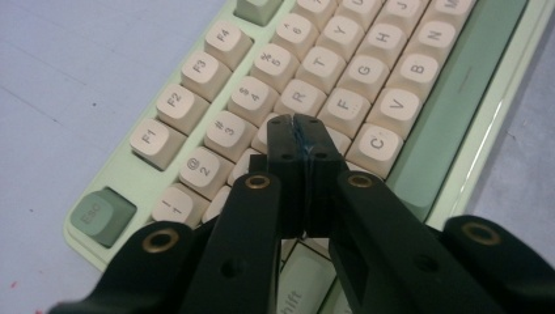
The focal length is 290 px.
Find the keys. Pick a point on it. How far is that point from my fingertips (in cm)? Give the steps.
Where the fingertips would meet: at (290, 145), depth ≈ 10.8 cm
Keys: at (297, 98), depth ≈ 12.1 cm
Forward = object depth - fingertip depth = 12.1 - 10.8 = 1.3 cm
Right of the fingertips ≈ 0.4 cm
Down from the fingertips ≈ -2.0 cm
Total distance = sqrt(forward^2 + right^2 + down^2) = sqrt(1.3^2 + 0.4^2 + (-2.0)^2) = 2.4 cm
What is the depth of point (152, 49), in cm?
19.0
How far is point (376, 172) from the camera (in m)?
0.11
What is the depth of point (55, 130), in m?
0.18
